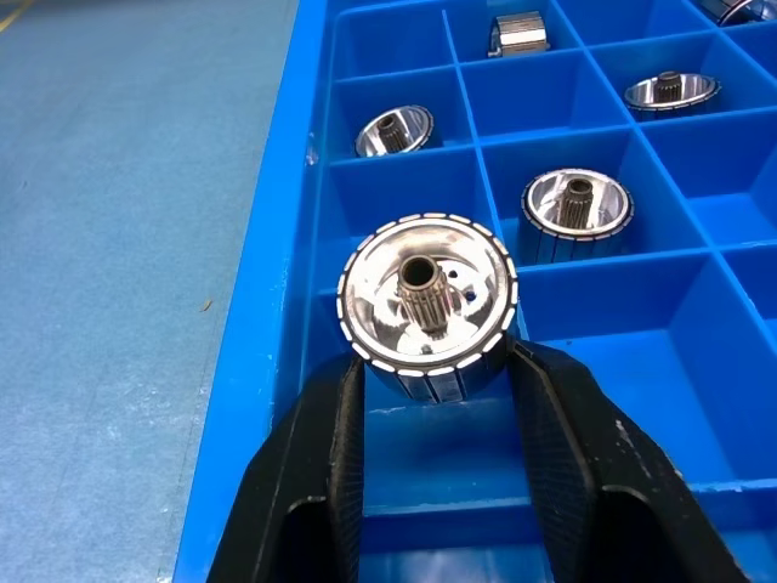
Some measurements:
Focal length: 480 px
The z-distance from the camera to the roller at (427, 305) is 97 millimetres.
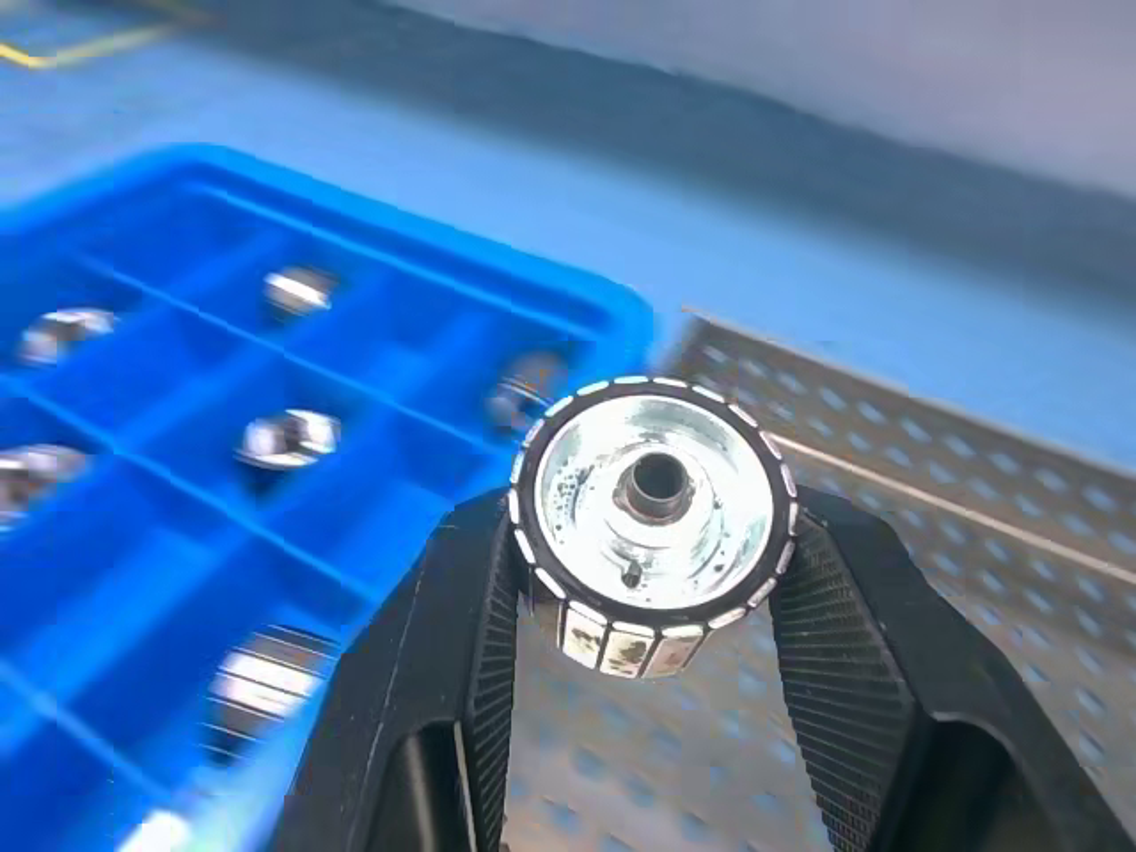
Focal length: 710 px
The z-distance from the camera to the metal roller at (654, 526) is 87 millimetres.
